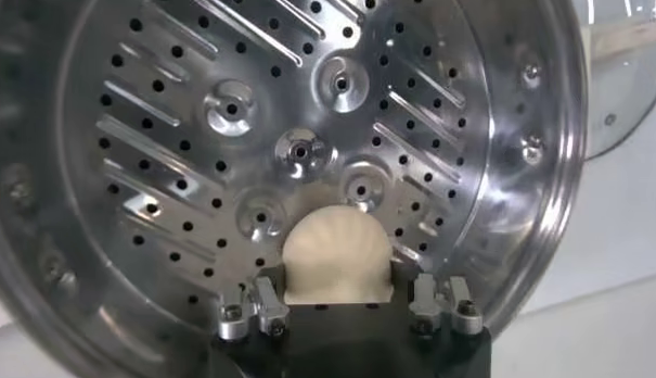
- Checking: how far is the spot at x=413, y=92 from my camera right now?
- 25.0 centimetres
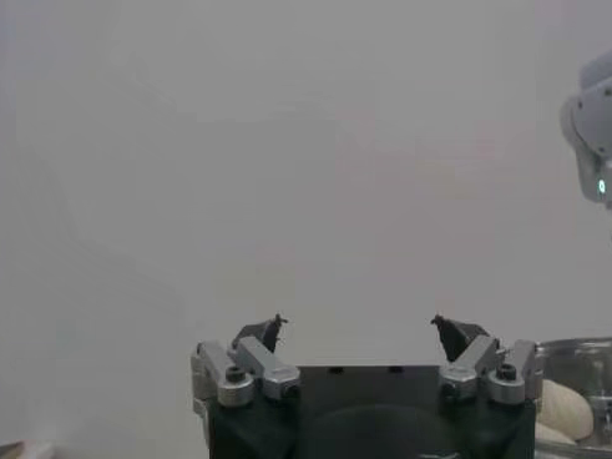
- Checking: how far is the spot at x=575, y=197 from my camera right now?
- 65.4 centimetres
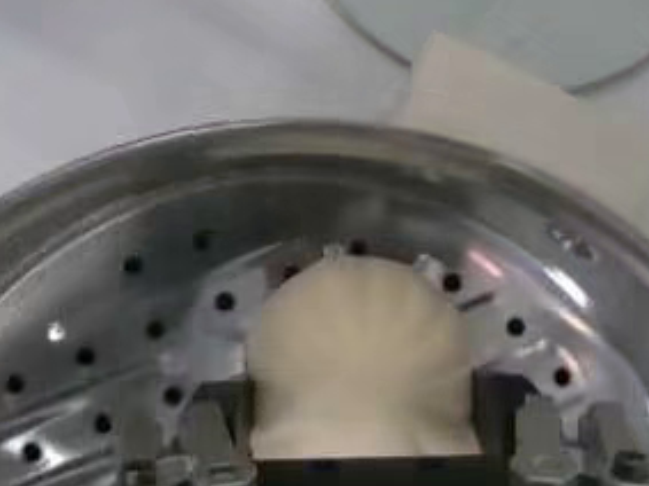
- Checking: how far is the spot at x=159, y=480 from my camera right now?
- 16.0 centimetres
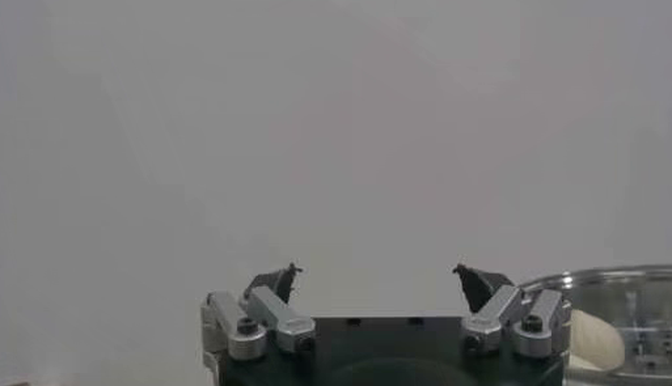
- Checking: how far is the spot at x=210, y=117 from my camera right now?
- 65.3 centimetres
